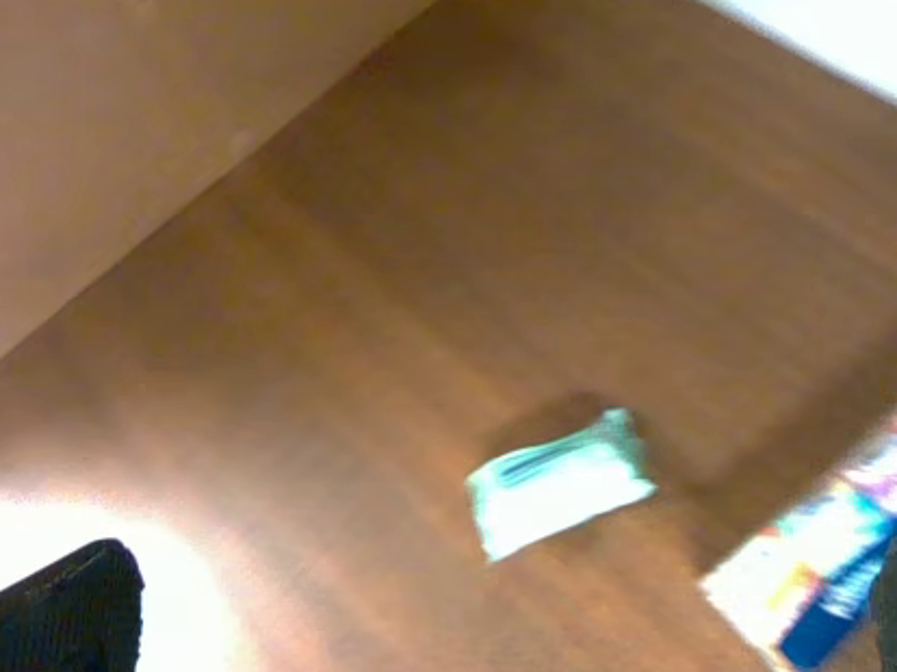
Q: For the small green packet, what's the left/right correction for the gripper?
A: Right: 0.9 centimeters.
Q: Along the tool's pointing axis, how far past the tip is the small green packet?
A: 29.7 centimeters.
